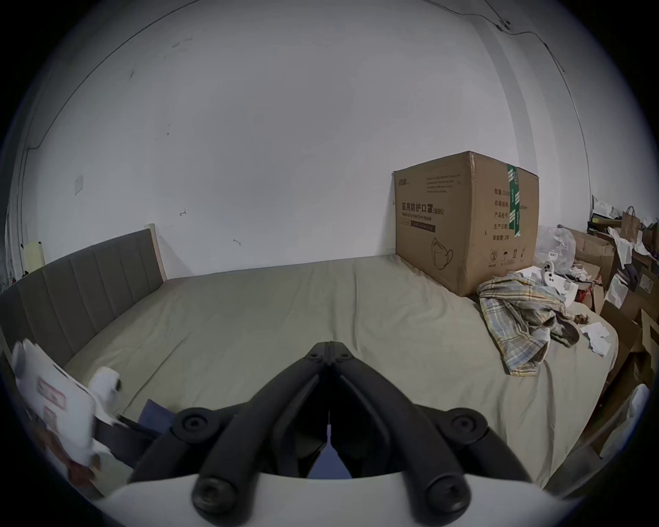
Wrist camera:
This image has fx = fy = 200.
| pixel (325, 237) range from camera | 1082 millimeters |
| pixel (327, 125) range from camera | 891 millimeters |
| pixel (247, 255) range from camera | 1046 millimeters |
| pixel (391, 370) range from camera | 342 millimeters |
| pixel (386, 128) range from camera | 924 millimeters |
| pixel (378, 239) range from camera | 1127 millimeters |
